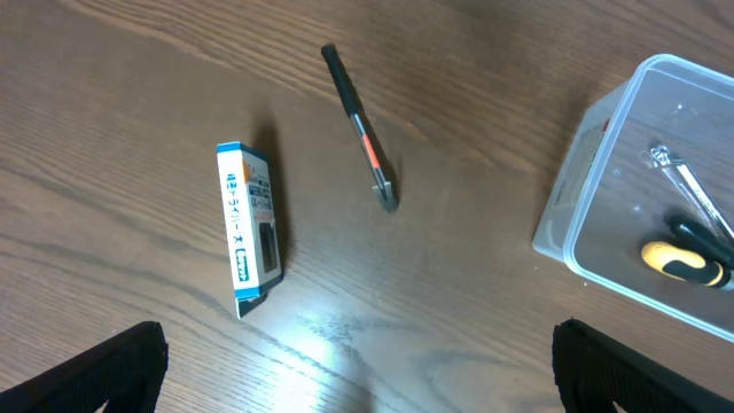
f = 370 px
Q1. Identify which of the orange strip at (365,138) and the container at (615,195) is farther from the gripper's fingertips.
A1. container

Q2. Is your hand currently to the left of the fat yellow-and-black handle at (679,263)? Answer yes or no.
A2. yes

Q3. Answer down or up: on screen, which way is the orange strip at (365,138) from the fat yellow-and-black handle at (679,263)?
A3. up

